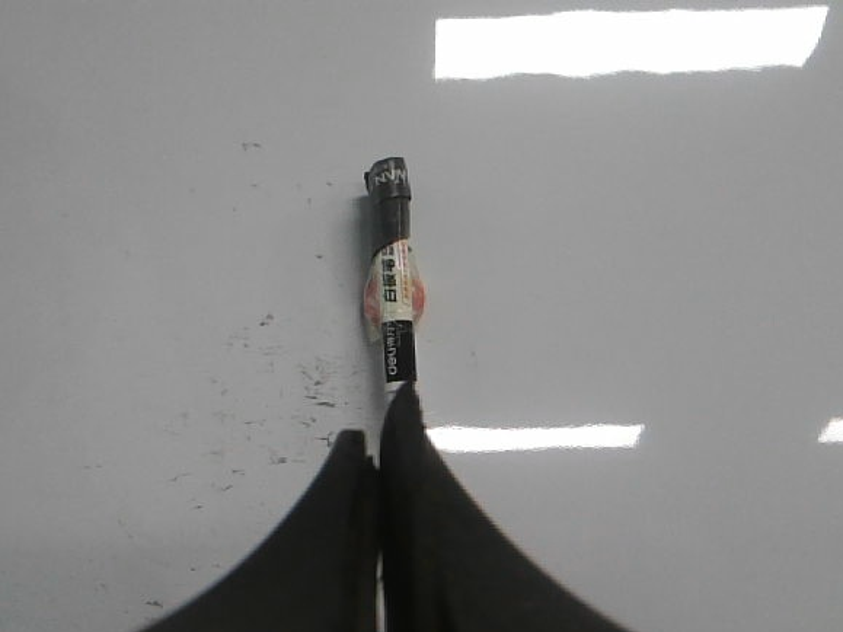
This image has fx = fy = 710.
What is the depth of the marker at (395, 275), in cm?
34.8
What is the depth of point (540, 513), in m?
0.332
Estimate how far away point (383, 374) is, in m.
0.344
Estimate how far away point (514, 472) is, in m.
0.336
